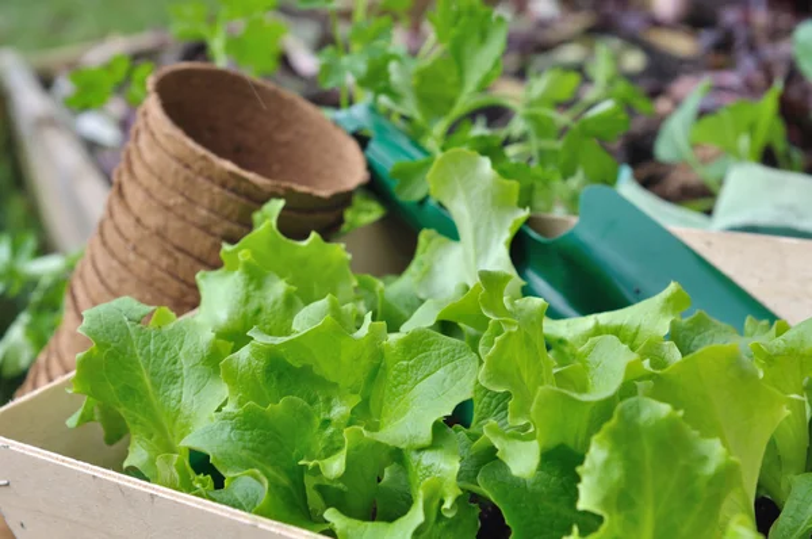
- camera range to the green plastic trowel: 18.2 in
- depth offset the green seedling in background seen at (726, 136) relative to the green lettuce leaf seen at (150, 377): 11.9 in
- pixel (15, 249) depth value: 27.7 in
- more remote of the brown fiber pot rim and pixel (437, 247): the brown fiber pot rim
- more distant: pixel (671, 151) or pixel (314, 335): pixel (671, 151)
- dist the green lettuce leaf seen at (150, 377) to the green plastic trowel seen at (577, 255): 6.1 in
